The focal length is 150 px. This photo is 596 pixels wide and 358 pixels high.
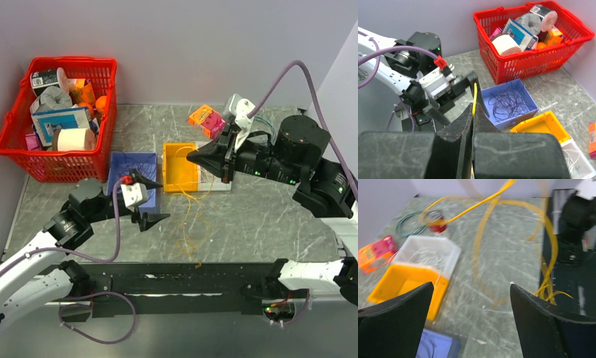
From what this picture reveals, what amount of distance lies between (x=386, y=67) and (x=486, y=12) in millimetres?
487

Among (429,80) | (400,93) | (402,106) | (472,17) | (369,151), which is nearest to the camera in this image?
(369,151)

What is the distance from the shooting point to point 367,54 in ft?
1.250

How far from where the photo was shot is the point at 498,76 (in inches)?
25.44

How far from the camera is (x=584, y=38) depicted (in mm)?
587

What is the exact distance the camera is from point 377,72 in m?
0.487

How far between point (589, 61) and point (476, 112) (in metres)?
0.773

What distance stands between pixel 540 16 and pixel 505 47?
0.286 meters

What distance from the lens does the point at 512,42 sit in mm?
583

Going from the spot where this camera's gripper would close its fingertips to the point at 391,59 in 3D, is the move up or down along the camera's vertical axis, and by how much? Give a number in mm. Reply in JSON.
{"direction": "up", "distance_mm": 87}

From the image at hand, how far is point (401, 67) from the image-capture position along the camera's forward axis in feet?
1.143

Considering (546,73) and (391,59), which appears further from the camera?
(546,73)

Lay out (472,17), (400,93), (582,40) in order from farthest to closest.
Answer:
(472,17)
(582,40)
(400,93)

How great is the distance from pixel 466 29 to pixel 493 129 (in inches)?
30.98

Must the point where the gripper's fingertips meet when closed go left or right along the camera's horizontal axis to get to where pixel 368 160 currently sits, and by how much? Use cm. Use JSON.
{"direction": "left", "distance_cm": 1.8}

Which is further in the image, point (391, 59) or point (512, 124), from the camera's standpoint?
point (512, 124)

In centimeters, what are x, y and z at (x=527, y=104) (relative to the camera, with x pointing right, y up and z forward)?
(21.8, -7.2, 66.8)

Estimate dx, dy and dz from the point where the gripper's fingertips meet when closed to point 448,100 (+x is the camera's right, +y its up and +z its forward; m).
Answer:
(-0.069, -0.009, 0.200)

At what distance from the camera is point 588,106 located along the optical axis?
68.7 cm

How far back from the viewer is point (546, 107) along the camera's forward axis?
2.233 ft

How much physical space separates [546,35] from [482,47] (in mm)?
351

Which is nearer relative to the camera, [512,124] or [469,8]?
[512,124]

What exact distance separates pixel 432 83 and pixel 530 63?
1.619 feet

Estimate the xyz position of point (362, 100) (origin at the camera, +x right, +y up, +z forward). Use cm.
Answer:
(-47.8, -4.7, 58.5)

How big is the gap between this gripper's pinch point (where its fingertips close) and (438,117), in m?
0.194

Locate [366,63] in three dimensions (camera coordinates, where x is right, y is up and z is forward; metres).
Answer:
(-0.358, 0.080, 0.457)

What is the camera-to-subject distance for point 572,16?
0.671m
